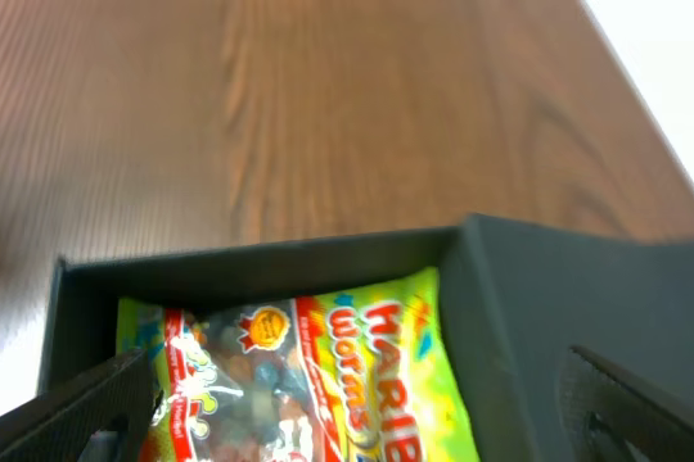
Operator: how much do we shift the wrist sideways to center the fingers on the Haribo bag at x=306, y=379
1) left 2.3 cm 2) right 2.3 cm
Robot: 1
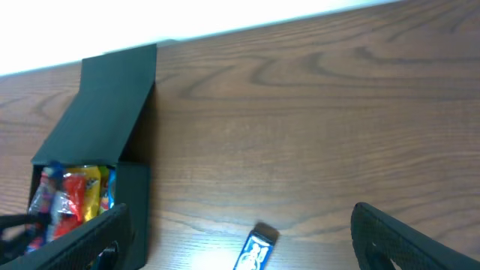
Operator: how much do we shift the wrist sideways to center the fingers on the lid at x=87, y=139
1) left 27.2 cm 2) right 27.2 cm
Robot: 1
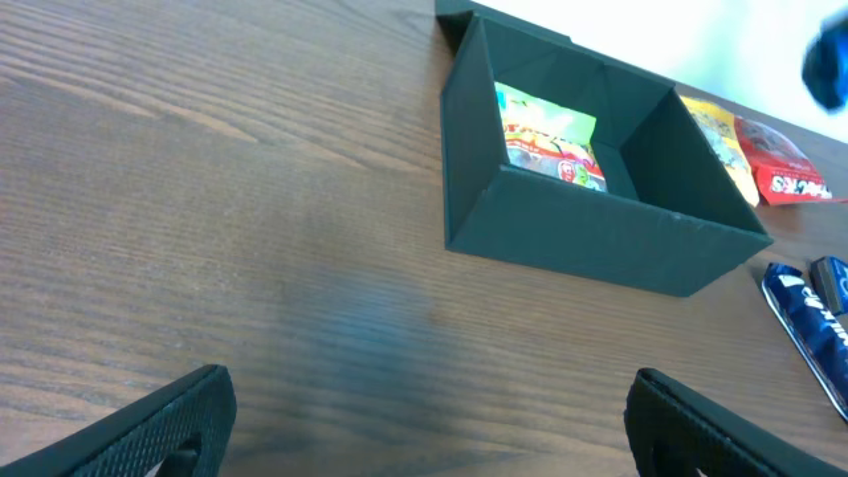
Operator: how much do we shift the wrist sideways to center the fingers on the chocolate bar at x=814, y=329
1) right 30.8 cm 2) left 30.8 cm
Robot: 1
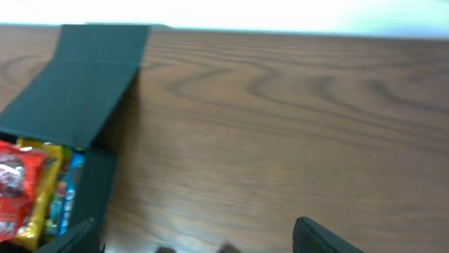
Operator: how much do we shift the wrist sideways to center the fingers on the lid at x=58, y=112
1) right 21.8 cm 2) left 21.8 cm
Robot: 2
